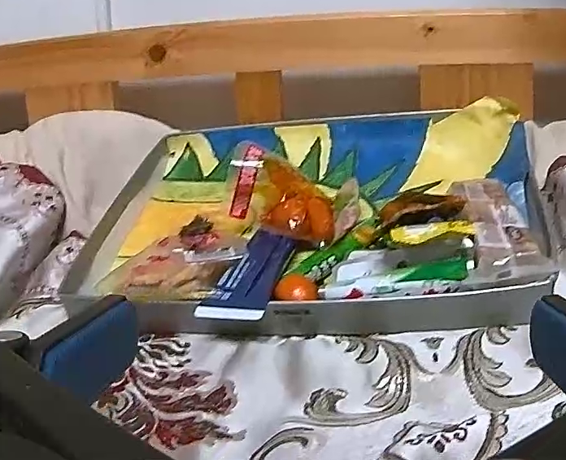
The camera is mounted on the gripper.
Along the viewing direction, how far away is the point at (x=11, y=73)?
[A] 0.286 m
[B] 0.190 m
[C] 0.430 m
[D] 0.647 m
[D] 0.647 m
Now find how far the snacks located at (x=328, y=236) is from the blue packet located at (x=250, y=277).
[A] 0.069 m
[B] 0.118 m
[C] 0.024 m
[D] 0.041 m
[A] 0.069 m
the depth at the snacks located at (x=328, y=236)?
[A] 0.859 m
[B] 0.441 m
[B] 0.441 m
